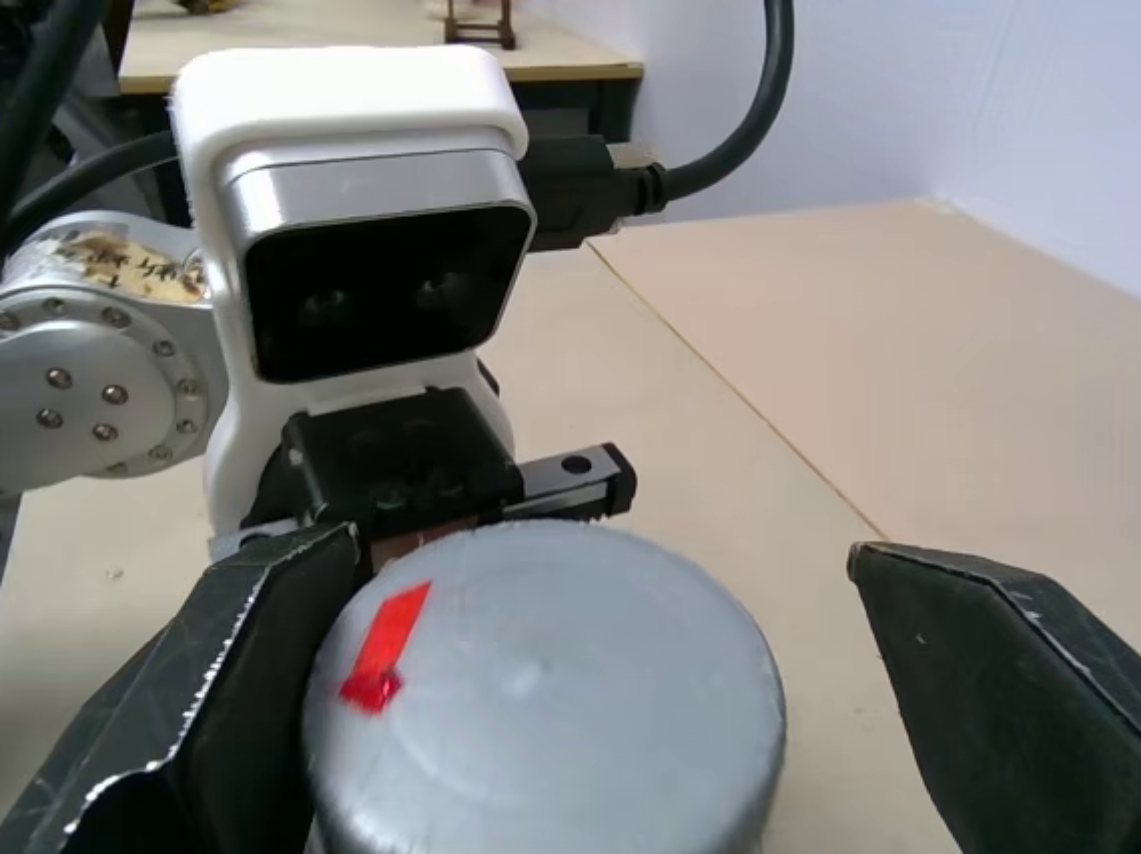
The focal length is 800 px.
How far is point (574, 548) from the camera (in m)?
0.092
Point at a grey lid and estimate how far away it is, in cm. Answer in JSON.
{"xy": [582, 730], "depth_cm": 7.3}
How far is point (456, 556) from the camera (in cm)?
9.2
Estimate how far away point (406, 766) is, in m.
0.072
